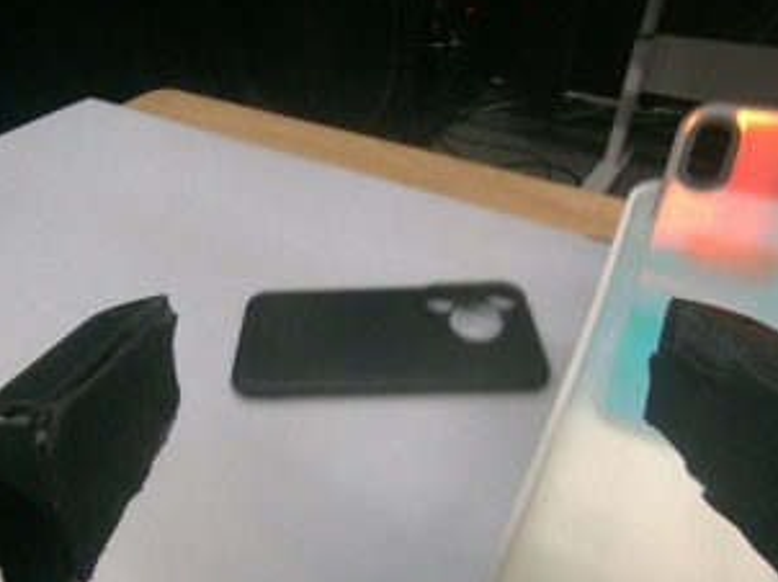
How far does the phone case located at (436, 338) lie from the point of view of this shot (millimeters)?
300 mm
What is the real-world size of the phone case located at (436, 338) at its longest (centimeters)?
15.9 cm
